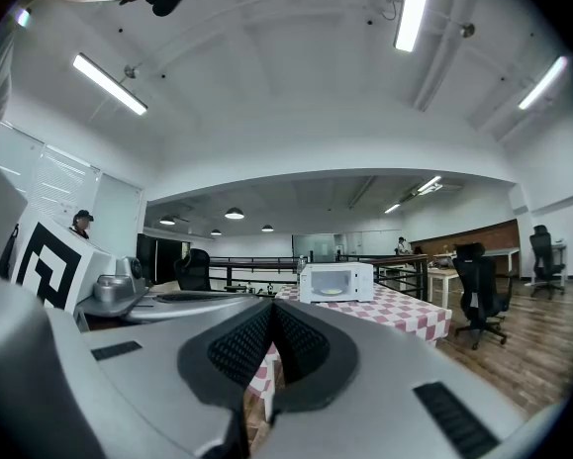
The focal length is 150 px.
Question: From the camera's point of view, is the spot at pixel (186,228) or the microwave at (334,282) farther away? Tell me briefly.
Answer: The spot at pixel (186,228) is the more distant one.

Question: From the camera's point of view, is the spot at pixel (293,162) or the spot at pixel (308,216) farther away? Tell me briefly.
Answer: The spot at pixel (308,216) is the more distant one.

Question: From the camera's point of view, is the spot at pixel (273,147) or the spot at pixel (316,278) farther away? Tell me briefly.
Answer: The spot at pixel (273,147) is the more distant one.

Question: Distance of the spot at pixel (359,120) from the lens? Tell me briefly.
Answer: Close to 1.91 metres.

